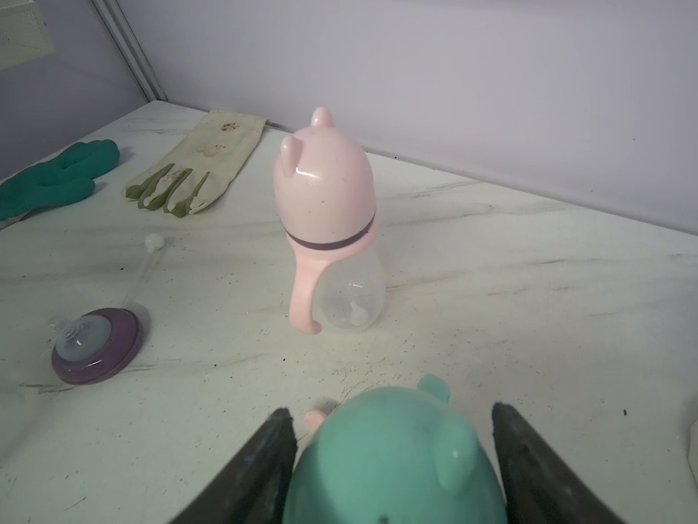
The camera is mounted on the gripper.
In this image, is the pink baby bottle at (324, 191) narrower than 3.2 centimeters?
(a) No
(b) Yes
a
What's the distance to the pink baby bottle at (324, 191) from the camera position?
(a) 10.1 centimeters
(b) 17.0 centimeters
b
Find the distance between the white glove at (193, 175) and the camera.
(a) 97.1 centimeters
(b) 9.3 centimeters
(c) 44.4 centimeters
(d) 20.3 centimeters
c
